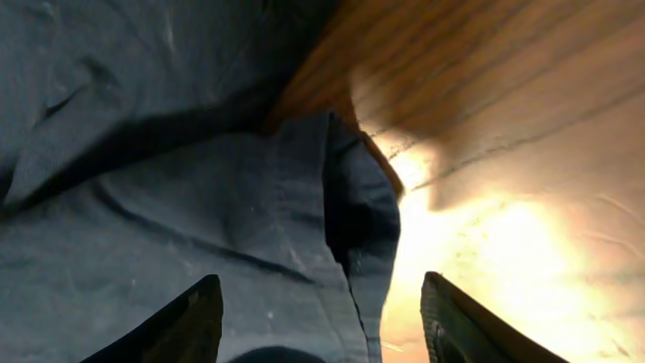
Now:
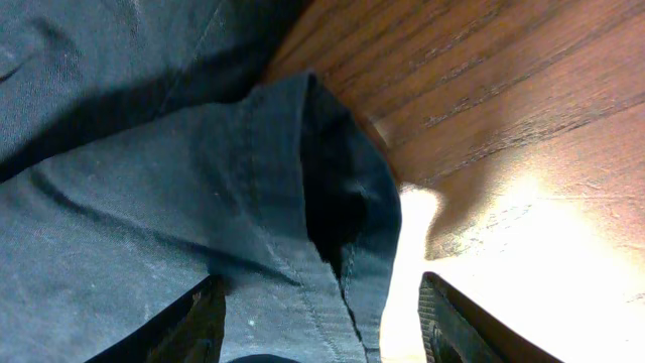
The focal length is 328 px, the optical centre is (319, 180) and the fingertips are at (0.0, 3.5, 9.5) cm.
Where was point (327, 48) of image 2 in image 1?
[332, 79]
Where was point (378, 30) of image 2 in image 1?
[375, 65]
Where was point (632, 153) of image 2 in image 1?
[581, 161]
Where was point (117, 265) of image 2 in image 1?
[158, 265]
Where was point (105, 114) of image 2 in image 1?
[140, 135]
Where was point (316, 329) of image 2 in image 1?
[326, 320]
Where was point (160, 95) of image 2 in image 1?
[190, 118]
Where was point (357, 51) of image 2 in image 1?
[358, 81]
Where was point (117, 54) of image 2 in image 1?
[153, 86]
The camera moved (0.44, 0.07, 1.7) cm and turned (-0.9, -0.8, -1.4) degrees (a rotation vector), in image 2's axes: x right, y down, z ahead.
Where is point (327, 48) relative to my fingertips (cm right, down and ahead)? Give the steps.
In image 1: (332, 79)
Lens distortion: small
Without the rotation = (332, 79) rotated by (0.9, 0.8, 1.4) degrees = (339, 74)
Disparity in y = 74 - 48 = 26 px
Pixels from centre = 74 - 180 = -106 px
Depth = (focal length · move down - pixels from centre · move ahead) / disparity = (328 · 0.07 - (-106) · 1.7) / 26 = (22.96 - (-180.2)) / 26 = 203.16 / 26 = 7.8 cm
Right of the camera = (x - centre x) · depth / focal length = (327 - 319) · 7.8 / 328 = 0.2 cm
Down from the camera = (y - centre y) · depth / focal length = (48 - 180) · 7.8 / 328 = -3.1 cm
From the fingertips = (right, down, depth) - fingertips = (0.2, -3.1, 7.8) - (0.0, 3.5, 9.5) = (0.2, -6.6, -1.7) cm
Between the fingers? no
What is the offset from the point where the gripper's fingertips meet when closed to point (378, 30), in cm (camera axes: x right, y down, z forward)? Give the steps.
In image 1: (375, 65)
Lens distortion: small
Without the rotation = (375, 65) rotated by (0.9, 0.8, 1.4) degrees = (383, 60)
Disparity in y = 60 - 30 = 30 px
Pixels from centre = 60 - 180 = -120 px
Depth = (focal length · move down - pixels from centre · move ahead) / disparity = (328 · 0.07 - (-120) · 1.7) / 30 = (22.96 - (-204)) / 30 = 226.96 / 30 = 7.6 cm
Right of the camera = (x - centre x) · depth / focal length = (378 - 319) · 7.6 / 328 = 1.4 cm
Down from the camera = (y - centre y) · depth / focal length = (30 - 180) · 7.6 / 328 = -3.5 cm
From the fingertips = (right, down, depth) - fingertips = (1.4, -3.5, 7.6) - (0.0, 3.5, 9.5) = (1.4, -7.0, -1.9) cm
Between the fingers? no
